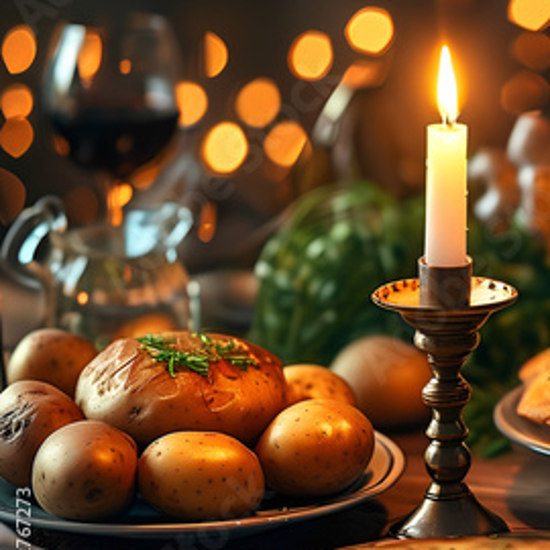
- width across the lit white candle at <447, 178>: 2.1 cm
- the brass candlestick holder at <447, 390> actual length: 14.6 cm
- estimated width of the second wine glass at <113, 96>: 10.0 cm
- the second wine glass at <113, 96> distance to camera: 151.2 cm
- the brass candlestick holder at <447, 390> observed depth: 109.8 cm
- the lit white candle at <447, 178> longest visible dimension: 11.6 cm
